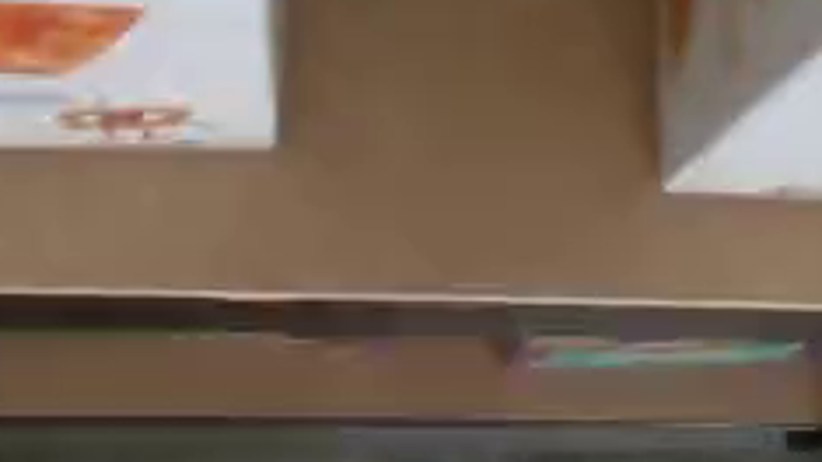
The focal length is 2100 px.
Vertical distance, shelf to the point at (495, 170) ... 0.000 m.
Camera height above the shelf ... 0.311 m.
